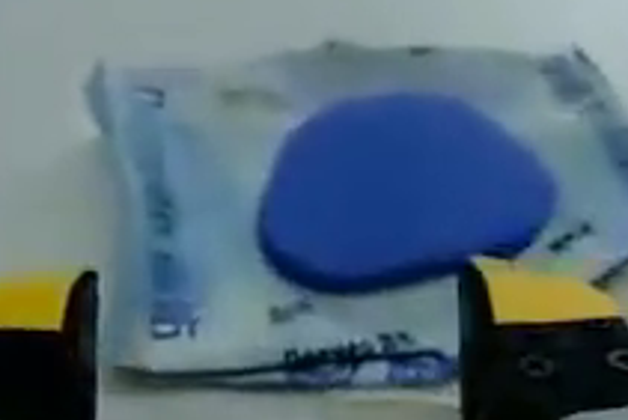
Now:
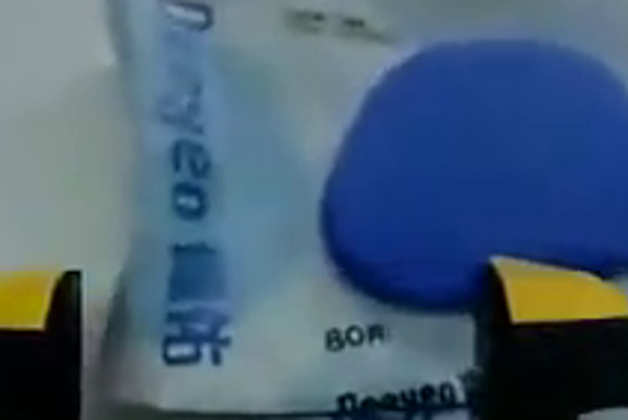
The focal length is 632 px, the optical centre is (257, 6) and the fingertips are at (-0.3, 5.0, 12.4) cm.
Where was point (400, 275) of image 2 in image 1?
[324, 267]
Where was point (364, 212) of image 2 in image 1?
[291, 227]
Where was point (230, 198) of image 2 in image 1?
[188, 222]
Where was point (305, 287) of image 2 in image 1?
[250, 281]
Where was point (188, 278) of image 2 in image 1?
[166, 277]
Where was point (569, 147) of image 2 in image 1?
[446, 167]
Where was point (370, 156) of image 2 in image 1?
[290, 187]
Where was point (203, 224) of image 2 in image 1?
[172, 240]
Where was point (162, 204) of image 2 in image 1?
[144, 225]
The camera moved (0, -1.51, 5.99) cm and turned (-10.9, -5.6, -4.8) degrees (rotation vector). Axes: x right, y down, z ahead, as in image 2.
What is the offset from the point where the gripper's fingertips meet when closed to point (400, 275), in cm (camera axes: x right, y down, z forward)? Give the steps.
Match in image 1: (324, 267)
Lens distortion: noticeable, but triangulation still works here
With the camera's turn undone = (324, 267) rotated by (10.9, 5.6, 4.8) degrees = (365, 144)
Parallax in y = 144 - 275 = -131 px
Pixels from centre = 144 - 6 = 138 px
Depth = (focal length × move down - pixels from centre × move ahead) / parallax = (632 × (-1.51) - 138 × 5.99) / (-131) = (-954.32 - 826.62) / (-131) = -1780.94 / (-131) = 13.6 cm
Right of the camera ≈ 3.3 cm
Down from the camera ≈ 6.3 cm
Offset = (right, down, depth) - fingertips = (3.3, 6.3, 13.6) - (-0.3, 5.0, 12.4) = (3.6, 1.3, 1.2) cm
Between the fingers? maybe
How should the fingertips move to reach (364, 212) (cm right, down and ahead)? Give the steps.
Match in image 1: (291, 227)
Lens distortion: small
With the camera's turn undone = (291, 227) rotated by (10.9, 5.6, 4.8) degrees = (337, 105)
Parallax in y = 105 - 212 = -107 px
Pixels from centre = 105 - 6 = 99 px
Depth = (focal length × move down - pixels from centre × move ahead) / parallax = (632 × (-1.51) - 99 × 5.99) / (-107) = (-954.32 - 593.01) / (-107) = -1547.33 / (-107) = 14.5 cm
Right of the camera ≈ 2.6 cm
Down from the camera ≈ 5.0 cm
Offset = (right, down, depth) - fingertips = (2.6, 5.0, 14.5) - (-0.3, 5.0, 12.4) = (2.9, 0.0, 2.1) cm
Between the fingers? no
